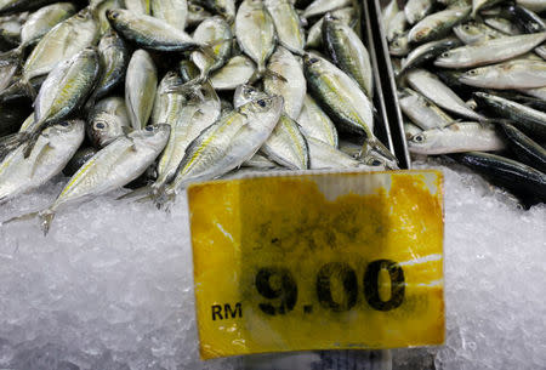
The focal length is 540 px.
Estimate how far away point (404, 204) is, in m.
0.424
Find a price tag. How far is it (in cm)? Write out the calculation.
Pixel: (317, 261)
Opposite edges: (195, 268), (441, 254)
Size in the image = √((441 - 195)² + (268 - 254)²) = 246 px
Actual size ≈ 18.9 cm
Distance = focal length × actual size / size in the image = 540 × 18.9 / 246 = 41.5 cm
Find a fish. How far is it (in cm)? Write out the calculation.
Pixel: (108, 170)
Opposite edges: (9, 221), (169, 127)
Size in the image = √((169 - 9)² + (221 - 127)²) = 186 px
Actual size ≈ 18.4 cm
Distance = focal length × actual size / size in the image = 540 × 18.4 / 186 = 53.4 cm
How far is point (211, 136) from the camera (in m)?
0.545
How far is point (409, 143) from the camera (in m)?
0.633
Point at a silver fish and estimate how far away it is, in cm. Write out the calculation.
Pixel: (458, 140)
Opposite edges: (408, 143), (500, 136)
Size in the image = √((500 - 408)² + (143 - 136)²) = 92 px
Actual size ≈ 10.9 cm
Distance = focal length × actual size / size in the image = 540 × 10.9 / 92 = 64.0 cm
